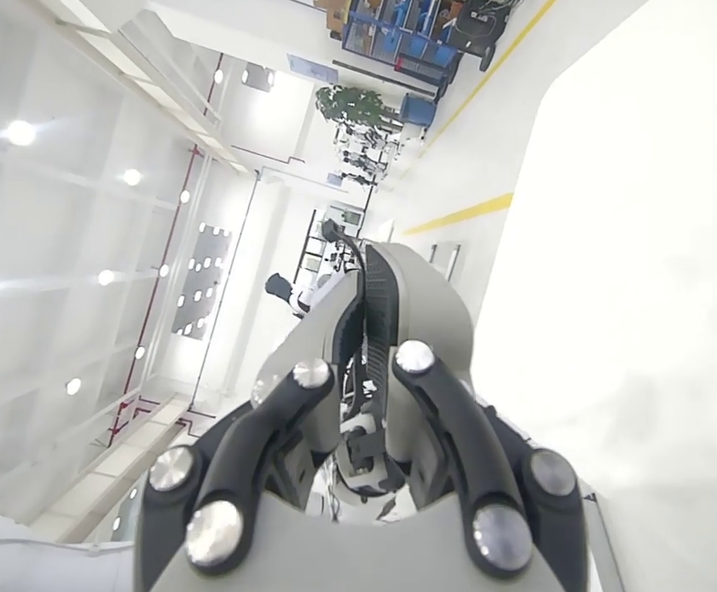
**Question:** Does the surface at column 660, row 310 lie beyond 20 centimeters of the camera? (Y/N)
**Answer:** Y

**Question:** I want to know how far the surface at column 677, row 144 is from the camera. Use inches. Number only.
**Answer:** 14.6

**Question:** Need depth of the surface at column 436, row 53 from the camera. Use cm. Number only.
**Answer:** 412.3

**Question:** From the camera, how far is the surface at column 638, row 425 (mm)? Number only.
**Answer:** 347

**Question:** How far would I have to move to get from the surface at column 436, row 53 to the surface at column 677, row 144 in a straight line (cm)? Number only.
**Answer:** 463.3

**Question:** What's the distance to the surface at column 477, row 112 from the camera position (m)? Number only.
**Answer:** 3.348

